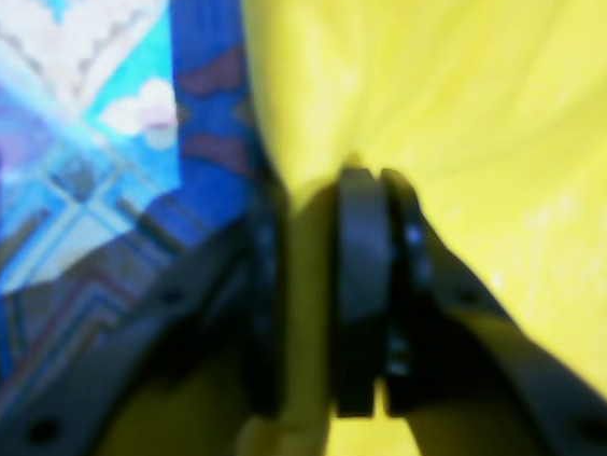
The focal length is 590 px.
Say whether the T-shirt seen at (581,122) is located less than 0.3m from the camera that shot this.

yes

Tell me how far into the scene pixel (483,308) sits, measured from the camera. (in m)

0.082m

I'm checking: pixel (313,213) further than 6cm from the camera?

yes

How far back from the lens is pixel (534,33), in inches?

5.6in

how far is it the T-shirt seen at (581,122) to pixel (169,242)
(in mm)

116mm

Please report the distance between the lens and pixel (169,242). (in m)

0.120m

